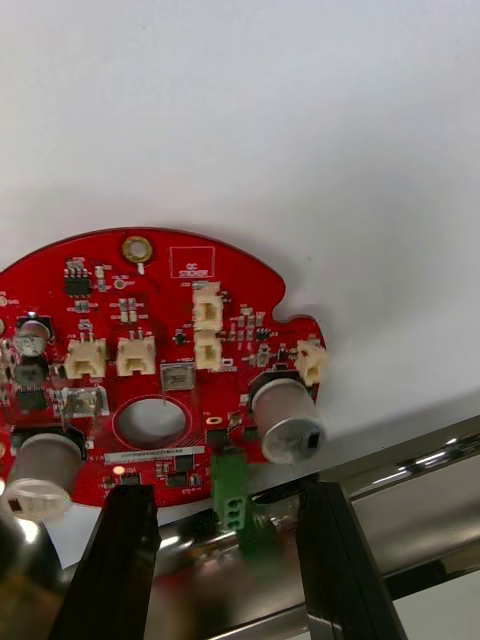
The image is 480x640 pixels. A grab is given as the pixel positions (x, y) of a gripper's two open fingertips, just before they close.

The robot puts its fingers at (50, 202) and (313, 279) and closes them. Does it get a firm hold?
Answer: No

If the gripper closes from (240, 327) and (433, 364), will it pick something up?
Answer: No

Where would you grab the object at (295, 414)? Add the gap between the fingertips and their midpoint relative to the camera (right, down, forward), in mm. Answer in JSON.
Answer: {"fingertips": [[231, 368], [331, 433]], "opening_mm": 39, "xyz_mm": [14, 24, 103]}

